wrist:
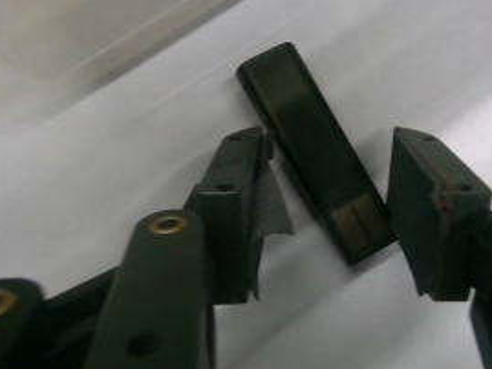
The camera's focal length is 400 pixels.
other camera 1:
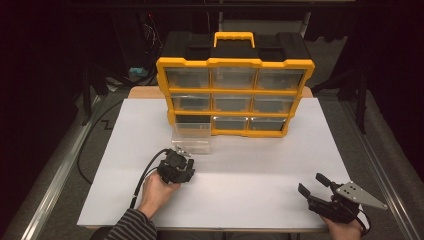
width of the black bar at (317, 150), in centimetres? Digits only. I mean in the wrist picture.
1.7

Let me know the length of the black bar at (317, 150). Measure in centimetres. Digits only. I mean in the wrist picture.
6.1

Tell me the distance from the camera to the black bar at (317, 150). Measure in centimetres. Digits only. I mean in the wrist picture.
10.4

